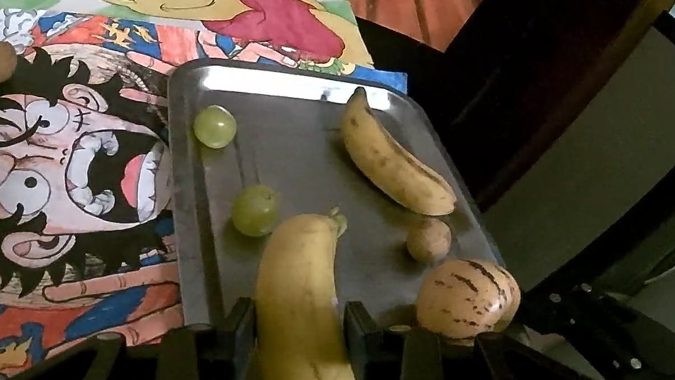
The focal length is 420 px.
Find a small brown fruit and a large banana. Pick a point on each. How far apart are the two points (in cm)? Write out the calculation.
Small brown fruit: at (429, 243), depth ≈ 23.8 cm
Large banana: at (301, 304), depth ≈ 14.9 cm
Difference across the image ≈ 7.7 cm
Depth difference = 23.8 − 14.9 = 8.9 cm
Distance = √(difference across the image² + depth difference²) = √(7.7² + 8.9²) = 11.8 cm
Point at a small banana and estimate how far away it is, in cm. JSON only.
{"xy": [392, 162], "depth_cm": 26.4}
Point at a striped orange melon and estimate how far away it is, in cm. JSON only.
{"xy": [465, 298], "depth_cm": 18.5}
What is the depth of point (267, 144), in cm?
27.0
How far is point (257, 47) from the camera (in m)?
0.319
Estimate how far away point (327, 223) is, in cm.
17.6
